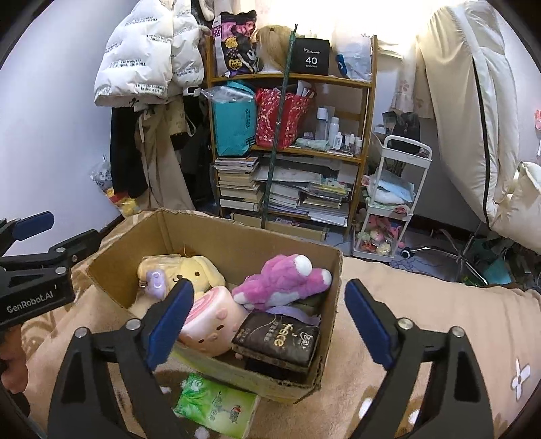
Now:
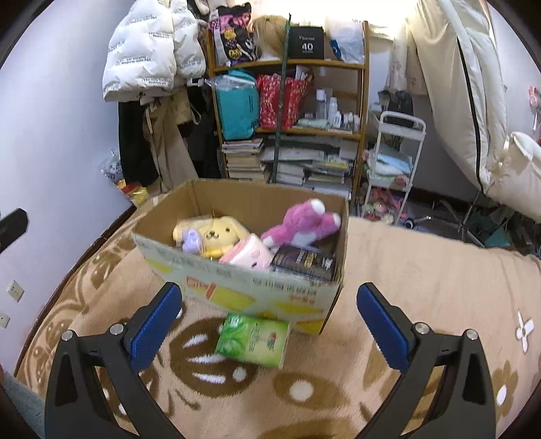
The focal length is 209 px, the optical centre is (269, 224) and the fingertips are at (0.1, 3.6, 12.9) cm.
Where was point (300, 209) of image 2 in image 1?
[281, 265]
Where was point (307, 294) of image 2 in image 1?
[274, 387]
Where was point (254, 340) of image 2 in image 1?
[216, 409]
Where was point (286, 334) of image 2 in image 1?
[253, 408]
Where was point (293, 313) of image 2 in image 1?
[261, 390]
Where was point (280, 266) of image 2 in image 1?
[243, 345]
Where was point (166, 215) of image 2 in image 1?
[129, 250]
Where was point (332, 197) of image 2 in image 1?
[323, 248]
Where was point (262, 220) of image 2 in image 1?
[239, 264]
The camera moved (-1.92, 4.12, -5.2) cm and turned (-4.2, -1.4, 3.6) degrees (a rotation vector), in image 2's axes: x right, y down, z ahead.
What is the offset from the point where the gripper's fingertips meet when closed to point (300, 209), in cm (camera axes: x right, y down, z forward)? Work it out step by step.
Same point in image 1: (281, 265)
Lens distortion: small
Corrected for the turn = (281, 265) rotated by (4.2, 1.4, -3.6) degrees = (288, 248)
Disparity in y = 248 - 209 = 39 px
Pixels from centre = 248 - 224 = 24 px
Depth = (focal length * move down - pixels from centre * move ahead) / disparity = (209 * 4.12 - 24 * (-5.2)) / 39 = (861.08 - (-124.8)) / 39 = 985.88 / 39 = 25.3 cm
Right of the camera = (x - centre x) * depth / focal length = (300 - 269) * 25.3 / 209 = 3.8 cm
Down from the camera = (y - centre y) * depth / focal length = (209 - 224) * 25.3 / 209 = -1.8 cm
Offset = (right, down, depth) - fingertips = (3.8, -1.8, 25.3) - (0.1, 3.6, 12.9) = (3.7, -5.4, 12.4) cm
Between the fingers? no
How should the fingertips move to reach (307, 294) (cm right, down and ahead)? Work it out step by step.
Same point in image 1: (274, 387)
Lens distortion: too large to triangulate
Depth ~ 16.9 cm
Right of the camera ~ 3.2 cm
Down from the camera ~ 6.0 cm
Offset = (right, down, depth) - fingertips = (3.2, 6.0, 16.9) - (0.1, 3.6, 12.9) = (3.1, 2.4, 4.0) cm
Between the fingers? no
